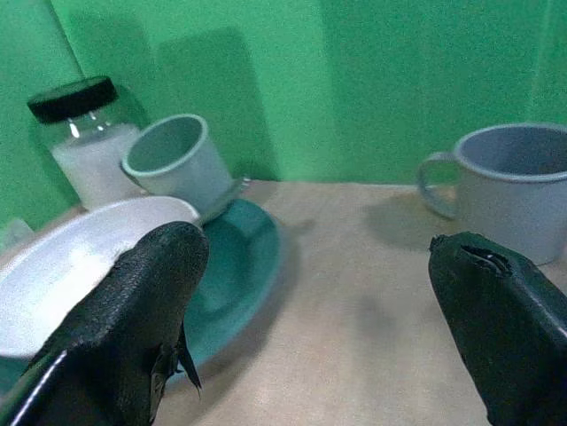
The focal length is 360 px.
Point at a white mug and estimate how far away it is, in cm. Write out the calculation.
Pixel: (180, 161)
Edge pixels: (153, 194), (210, 137)
Span in pixels = √((210 − 153)² + (194 − 137)²) = 81 px
Physical span ≈ 6.8 cm
Depth = focal length × physical span / span in pixels = 360 × 6.8 / 81 = 30.2 cm
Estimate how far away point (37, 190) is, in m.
0.45
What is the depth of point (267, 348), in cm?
24.6
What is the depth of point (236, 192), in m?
0.31
